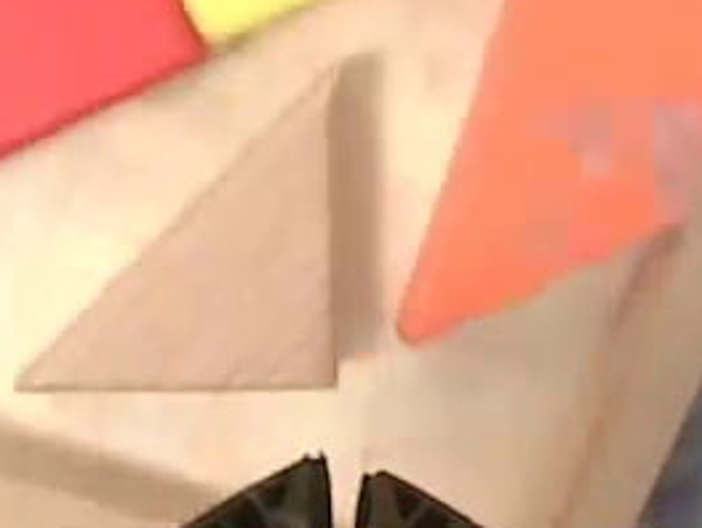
**Question:** Has point (129, 20) got more than 20 centimetres of space between it and the camera?
A: Yes B: No
**Answer:** B

**Question:** The plain wooden triangle at (225, 270) — depth?
A: 25.0 centimetres B: 6.8 centimetres C: 3.5 centimetres D: 13.0 centimetres
**Answer:** D

**Question:** Estimate the camera's range to point (679, 84).
A: 23.6 centimetres B: 12.6 centimetres C: 44.4 centimetres
**Answer:** B

**Question:** What's the depth to the orange parallelogram at (625, 44)?
A: 68.3 centimetres B: 38.7 centimetres C: 12.5 centimetres D: 22.0 centimetres
**Answer:** C

